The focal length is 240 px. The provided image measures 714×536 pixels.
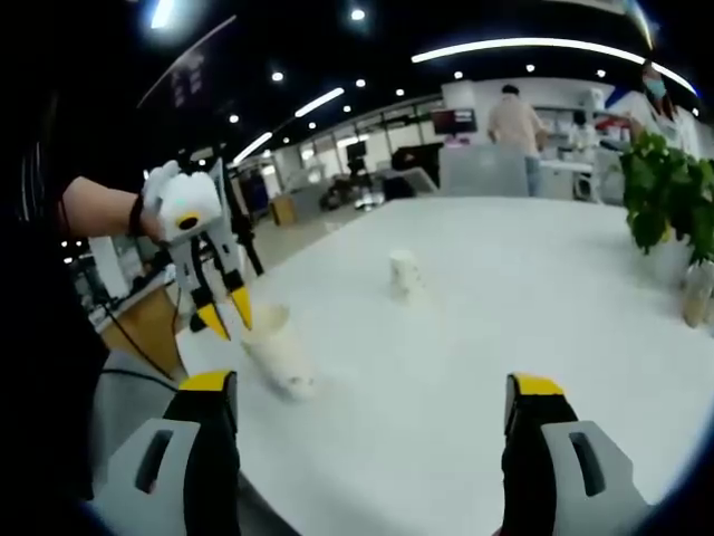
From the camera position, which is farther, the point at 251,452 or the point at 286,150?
the point at 286,150

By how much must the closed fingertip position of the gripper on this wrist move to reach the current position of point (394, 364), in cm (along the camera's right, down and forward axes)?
(2.2, 6.4, 16.4)

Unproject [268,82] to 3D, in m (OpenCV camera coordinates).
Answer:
(-1.662, -3.138, 2.697)

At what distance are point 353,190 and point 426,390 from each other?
550.6 centimetres

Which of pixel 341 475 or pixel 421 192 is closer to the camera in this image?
pixel 341 475

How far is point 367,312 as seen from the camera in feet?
1.350

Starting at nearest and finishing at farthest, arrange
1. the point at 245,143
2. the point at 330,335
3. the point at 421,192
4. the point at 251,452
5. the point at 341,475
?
1. the point at 341,475
2. the point at 251,452
3. the point at 330,335
4. the point at 421,192
5. the point at 245,143

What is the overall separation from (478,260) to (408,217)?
1.559ft

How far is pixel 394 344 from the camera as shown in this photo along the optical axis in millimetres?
326

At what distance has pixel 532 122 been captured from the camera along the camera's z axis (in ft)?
5.337

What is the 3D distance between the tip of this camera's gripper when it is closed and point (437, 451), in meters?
0.135

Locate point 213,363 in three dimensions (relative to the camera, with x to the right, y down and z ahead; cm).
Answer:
(-29.7, 17.4, 35.7)

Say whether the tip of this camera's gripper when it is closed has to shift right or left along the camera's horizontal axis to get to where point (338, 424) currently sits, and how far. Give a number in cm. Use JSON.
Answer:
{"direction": "left", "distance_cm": 4.5}

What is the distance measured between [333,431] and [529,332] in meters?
0.282

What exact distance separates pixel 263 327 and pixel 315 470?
0.170m

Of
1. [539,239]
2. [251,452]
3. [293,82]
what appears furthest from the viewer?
[293,82]

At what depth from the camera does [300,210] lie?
513.4 cm

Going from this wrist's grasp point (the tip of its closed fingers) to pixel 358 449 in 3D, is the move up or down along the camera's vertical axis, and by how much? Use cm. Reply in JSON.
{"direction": "down", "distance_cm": 12.5}

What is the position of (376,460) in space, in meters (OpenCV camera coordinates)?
(0.007, 0.183, 0.177)

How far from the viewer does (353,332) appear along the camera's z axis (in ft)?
1.217

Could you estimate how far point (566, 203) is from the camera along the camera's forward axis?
27.36 inches

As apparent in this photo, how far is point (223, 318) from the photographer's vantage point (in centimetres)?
51.0

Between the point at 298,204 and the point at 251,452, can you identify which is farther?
the point at 298,204

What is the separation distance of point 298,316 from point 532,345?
40.7 centimetres

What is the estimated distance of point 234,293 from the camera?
0.232 meters

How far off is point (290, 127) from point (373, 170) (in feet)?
7.828

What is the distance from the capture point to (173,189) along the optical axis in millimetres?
160
